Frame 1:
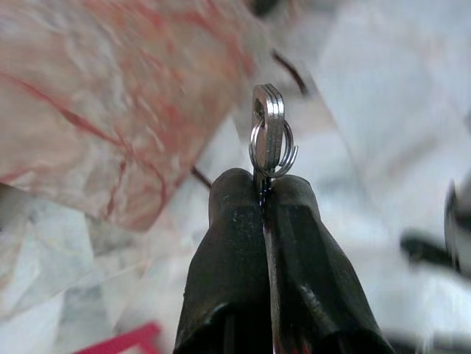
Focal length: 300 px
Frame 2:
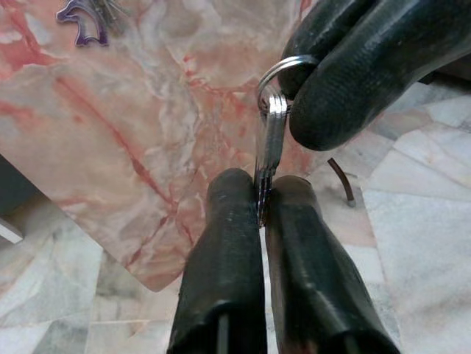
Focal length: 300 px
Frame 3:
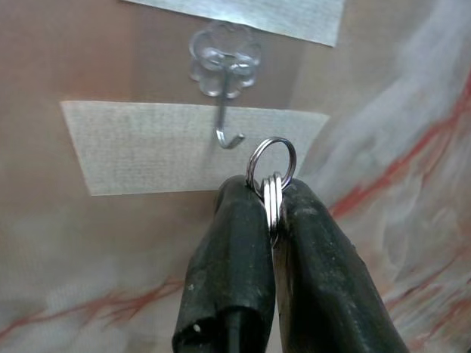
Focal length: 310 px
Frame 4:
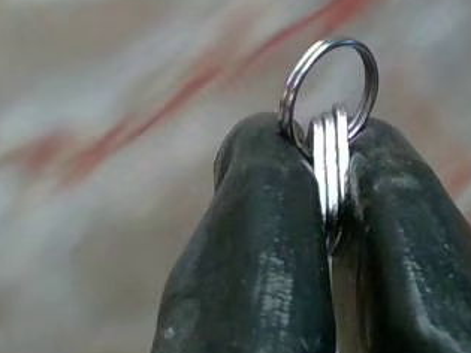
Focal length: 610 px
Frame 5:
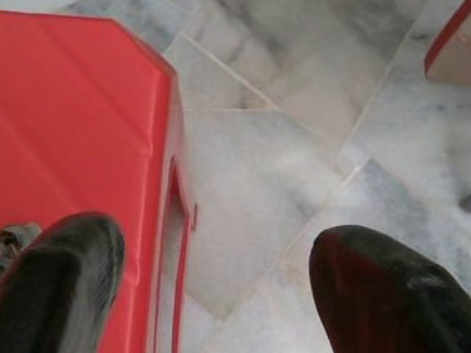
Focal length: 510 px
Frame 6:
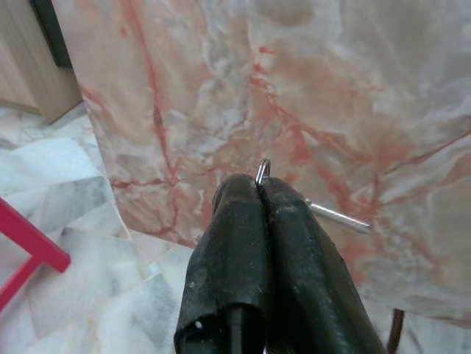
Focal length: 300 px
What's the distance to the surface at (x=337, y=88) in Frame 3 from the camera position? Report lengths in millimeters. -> 116 mm
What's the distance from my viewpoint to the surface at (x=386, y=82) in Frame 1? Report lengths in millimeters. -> 923 mm
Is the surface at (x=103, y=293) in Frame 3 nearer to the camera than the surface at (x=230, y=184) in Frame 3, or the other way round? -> The surface at (x=230, y=184) in Frame 3
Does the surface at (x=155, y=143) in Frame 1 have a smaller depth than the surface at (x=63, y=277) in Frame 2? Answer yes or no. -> Yes
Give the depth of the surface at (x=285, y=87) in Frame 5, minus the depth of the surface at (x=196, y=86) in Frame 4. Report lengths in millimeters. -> 589 mm
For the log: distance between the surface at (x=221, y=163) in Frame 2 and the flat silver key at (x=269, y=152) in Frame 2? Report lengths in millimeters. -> 555 mm
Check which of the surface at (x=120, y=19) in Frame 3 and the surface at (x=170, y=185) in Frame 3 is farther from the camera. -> The surface at (x=170, y=185) in Frame 3
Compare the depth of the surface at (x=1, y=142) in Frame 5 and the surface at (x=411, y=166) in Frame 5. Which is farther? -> The surface at (x=411, y=166) in Frame 5
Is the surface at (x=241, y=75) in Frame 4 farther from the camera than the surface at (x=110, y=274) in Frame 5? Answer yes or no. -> Yes
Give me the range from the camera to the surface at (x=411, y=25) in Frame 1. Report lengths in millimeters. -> 970 mm
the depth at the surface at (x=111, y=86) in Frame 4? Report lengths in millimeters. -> 203 mm
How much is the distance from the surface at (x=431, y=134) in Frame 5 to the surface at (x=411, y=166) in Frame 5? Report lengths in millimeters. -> 66 mm
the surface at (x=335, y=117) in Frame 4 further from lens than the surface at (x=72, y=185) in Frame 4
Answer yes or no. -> No
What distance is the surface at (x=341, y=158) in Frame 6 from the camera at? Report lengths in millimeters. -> 401 mm
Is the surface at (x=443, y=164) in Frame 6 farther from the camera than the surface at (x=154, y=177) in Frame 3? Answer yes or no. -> Yes
